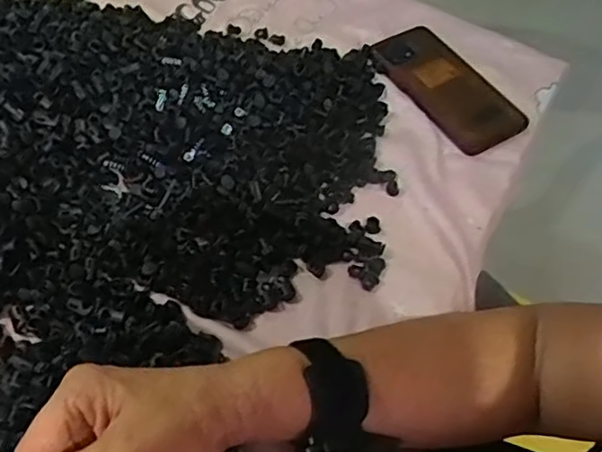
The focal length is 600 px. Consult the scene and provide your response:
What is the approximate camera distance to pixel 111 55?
54.1 centimetres

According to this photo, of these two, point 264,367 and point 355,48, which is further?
point 355,48

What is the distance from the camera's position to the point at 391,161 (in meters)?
0.536

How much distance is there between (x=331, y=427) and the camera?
1.153ft

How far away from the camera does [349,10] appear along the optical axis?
2.120 feet

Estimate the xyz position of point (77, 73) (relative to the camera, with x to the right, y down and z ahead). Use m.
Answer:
(-0.194, -0.133, 0.519)

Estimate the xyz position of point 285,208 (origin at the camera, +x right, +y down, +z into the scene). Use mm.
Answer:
(-13, -14, 486)

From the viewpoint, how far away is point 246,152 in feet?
1.644

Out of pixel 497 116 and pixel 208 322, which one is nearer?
pixel 208 322

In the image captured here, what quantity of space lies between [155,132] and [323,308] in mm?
205

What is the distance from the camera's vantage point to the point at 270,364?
349 millimetres

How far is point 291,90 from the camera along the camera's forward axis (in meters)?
0.532

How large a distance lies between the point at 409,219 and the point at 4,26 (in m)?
0.395

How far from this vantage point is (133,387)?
31.5 centimetres

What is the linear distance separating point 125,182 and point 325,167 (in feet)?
0.564

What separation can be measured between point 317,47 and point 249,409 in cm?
41.0

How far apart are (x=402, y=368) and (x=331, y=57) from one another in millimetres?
337

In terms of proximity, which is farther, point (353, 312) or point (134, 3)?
point (134, 3)

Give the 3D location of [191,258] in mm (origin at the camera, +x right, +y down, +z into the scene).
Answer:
(-85, 25, 466)

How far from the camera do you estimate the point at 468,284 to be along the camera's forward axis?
1.562ft

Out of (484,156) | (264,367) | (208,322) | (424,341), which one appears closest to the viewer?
(264,367)

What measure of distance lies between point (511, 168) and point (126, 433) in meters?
0.403

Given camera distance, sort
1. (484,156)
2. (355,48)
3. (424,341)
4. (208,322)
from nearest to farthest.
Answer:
(424,341)
(208,322)
(484,156)
(355,48)
